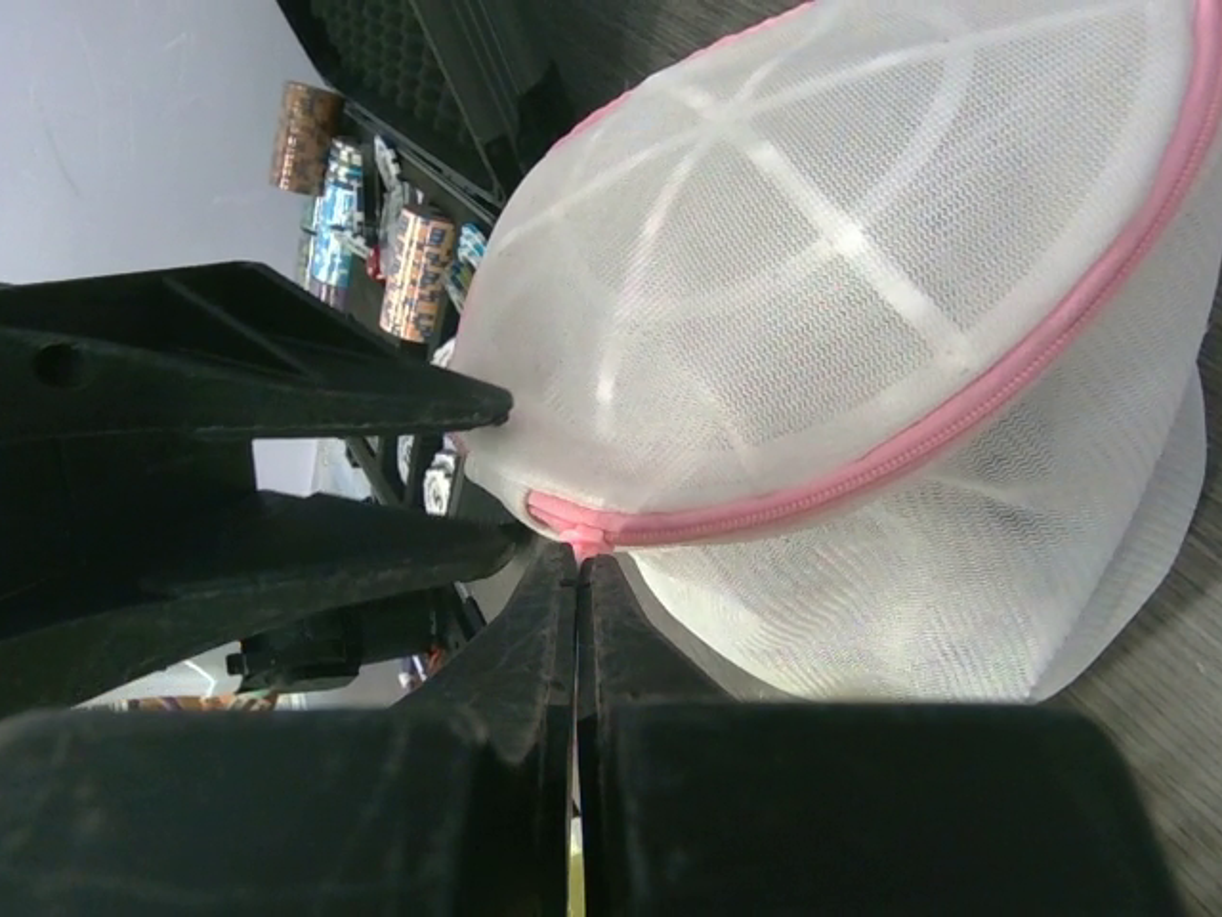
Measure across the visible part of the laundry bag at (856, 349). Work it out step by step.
Physical span ~ 14.8 cm
Endpoints: (457, 349), (1198, 349)
Apparent span = 1198 - 457 = 741 px
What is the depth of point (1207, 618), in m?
0.200
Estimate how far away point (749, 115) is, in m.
0.157
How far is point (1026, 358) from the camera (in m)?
0.123
